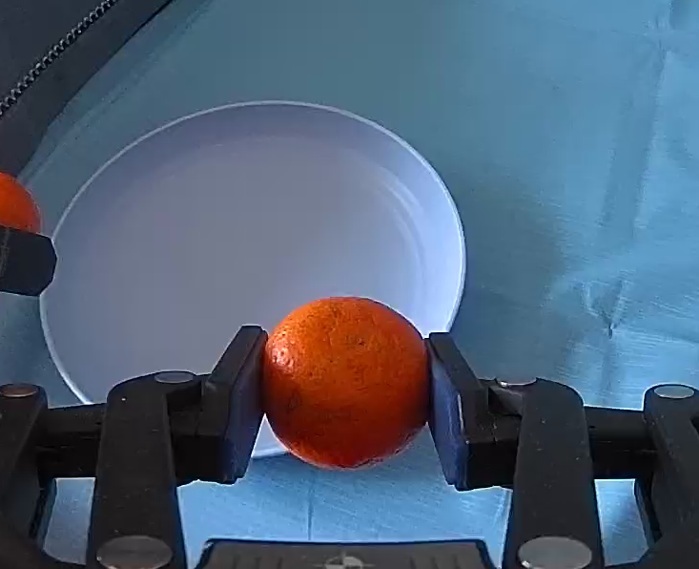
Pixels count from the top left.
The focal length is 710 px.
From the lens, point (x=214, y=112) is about 0.376m away.
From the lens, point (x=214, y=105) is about 0.407m away.
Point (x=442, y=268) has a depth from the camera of 0.322m.
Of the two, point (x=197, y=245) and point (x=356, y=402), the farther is point (x=197, y=245).
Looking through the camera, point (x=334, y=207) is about 0.362m away.
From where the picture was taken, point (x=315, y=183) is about 0.369m away.
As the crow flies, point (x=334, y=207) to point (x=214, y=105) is 0.107m.
